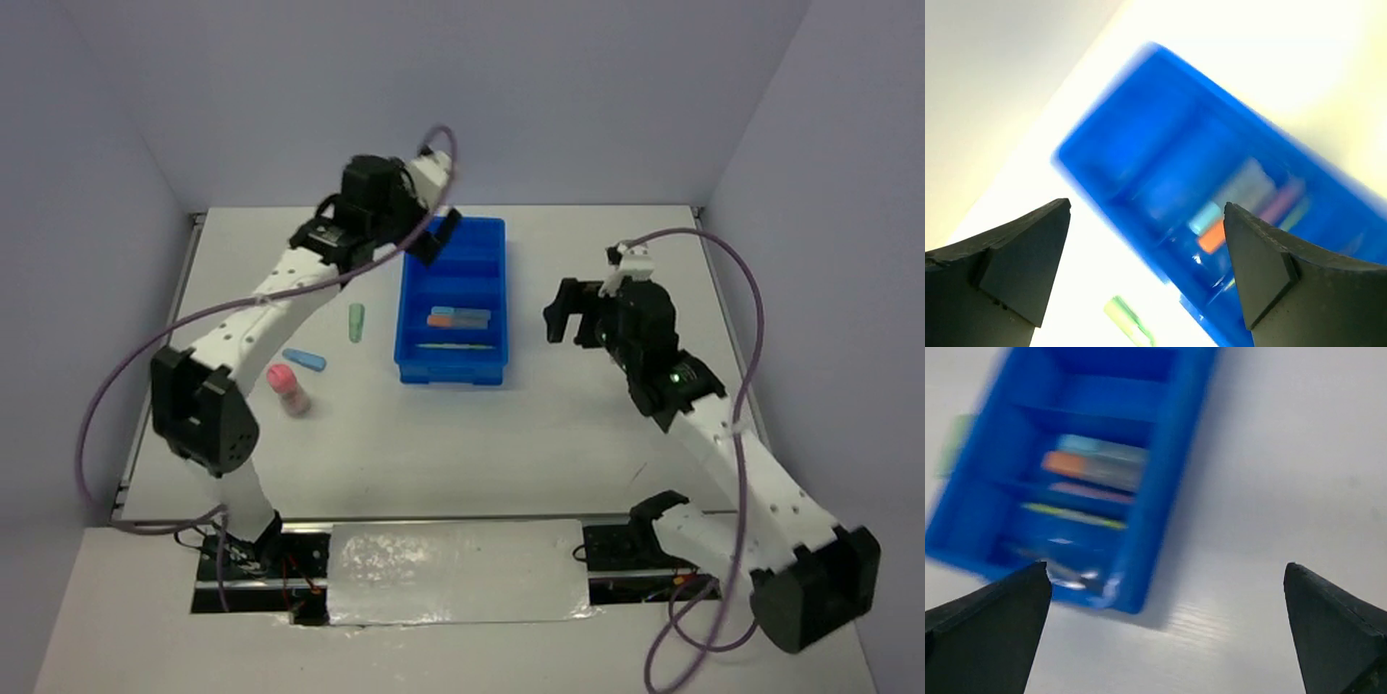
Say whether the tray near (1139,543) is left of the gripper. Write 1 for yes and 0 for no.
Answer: 1
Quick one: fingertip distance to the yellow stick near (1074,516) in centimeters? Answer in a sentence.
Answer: Distance from the claw tips to the yellow stick near (1074,516) is estimated at 27.8 centimeters.
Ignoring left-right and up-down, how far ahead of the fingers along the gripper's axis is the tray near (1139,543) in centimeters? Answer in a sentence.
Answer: Depth-wise, along the approach, the tray near (1139,543) lies in front of the fingers by 12.4 centimeters.
